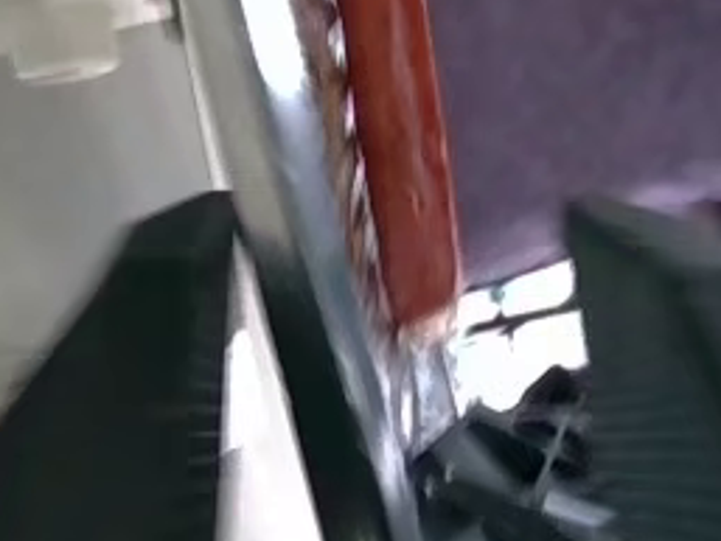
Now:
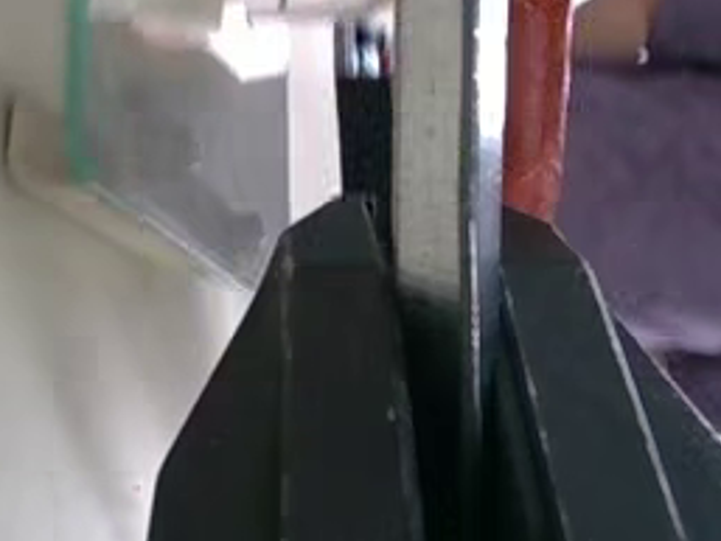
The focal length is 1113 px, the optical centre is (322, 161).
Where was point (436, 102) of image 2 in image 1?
moved
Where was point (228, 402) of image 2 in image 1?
on the gripper
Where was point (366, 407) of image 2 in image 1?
on the gripper
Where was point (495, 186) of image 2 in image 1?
moved
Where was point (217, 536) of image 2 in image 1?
on the gripper
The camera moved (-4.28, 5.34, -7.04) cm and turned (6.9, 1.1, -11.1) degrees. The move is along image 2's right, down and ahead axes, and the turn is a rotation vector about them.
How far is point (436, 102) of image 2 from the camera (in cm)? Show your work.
In image 1: it moved, so can't triangulate
Depth ≈ 7.0 cm
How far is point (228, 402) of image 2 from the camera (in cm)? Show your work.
In image 1: it moves with the camera, so can't triangulate
Depth ≈ 6.7 cm
